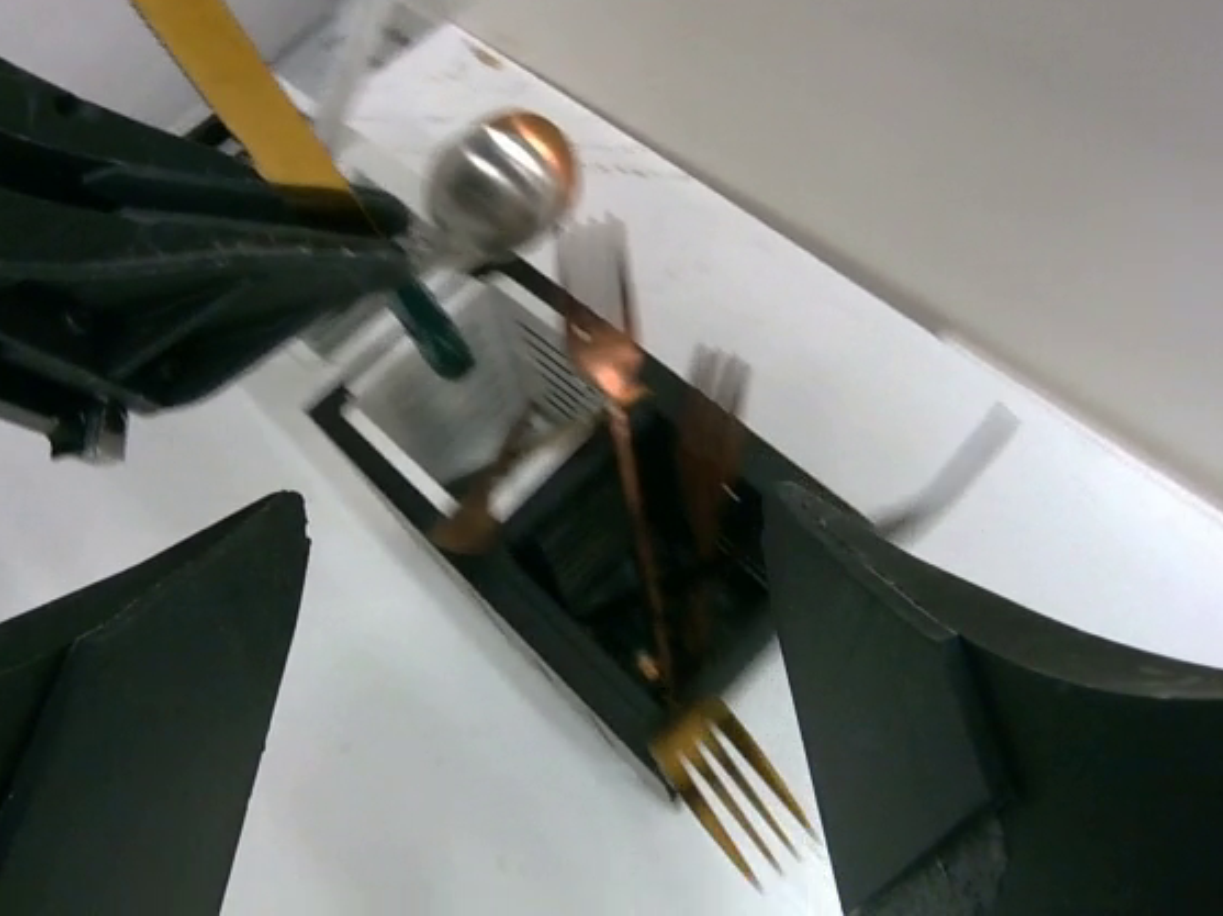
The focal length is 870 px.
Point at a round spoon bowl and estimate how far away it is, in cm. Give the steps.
Location: (499, 174)
Endpoints: (469, 125), (526, 244)
Apparent size = sqrt((526 - 469)^2 + (244 - 125)^2) = 132 px
Real size ≈ 4.8 cm
Depth = focal length * real size / apparent size = 870 * 4.8 / 132 = 31.6 cm
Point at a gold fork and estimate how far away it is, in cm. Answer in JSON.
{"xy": [692, 743], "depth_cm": 23.1}
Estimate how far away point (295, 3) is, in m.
0.749
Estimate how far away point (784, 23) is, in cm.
39.3
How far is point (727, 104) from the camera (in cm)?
46.6
